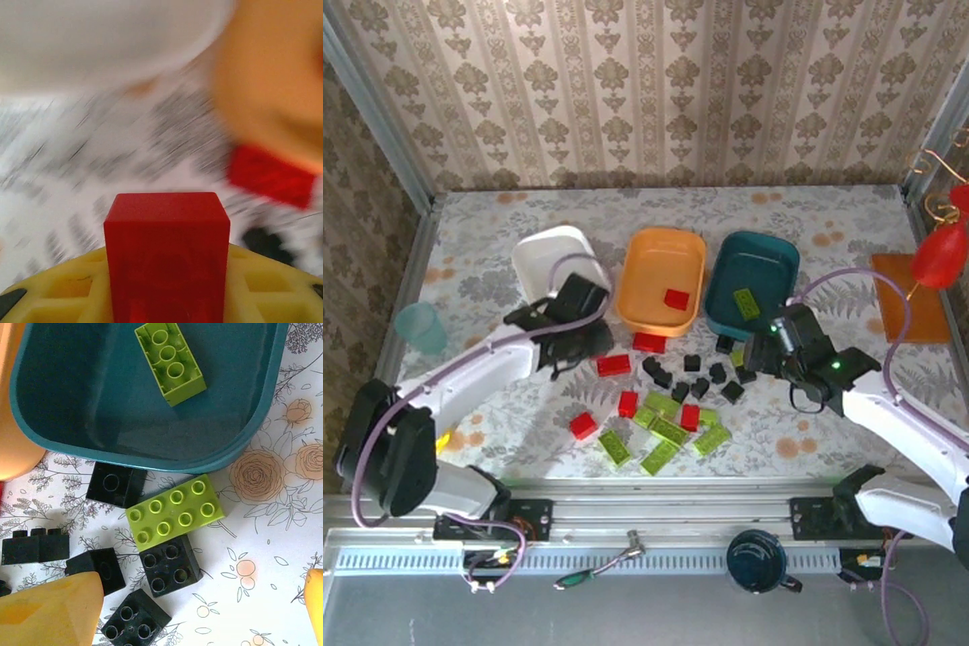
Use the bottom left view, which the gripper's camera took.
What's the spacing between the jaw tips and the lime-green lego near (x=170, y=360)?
around 161 millimetres
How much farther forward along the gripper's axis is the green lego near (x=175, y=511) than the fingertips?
around 84 millimetres
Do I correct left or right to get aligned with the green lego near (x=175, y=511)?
left
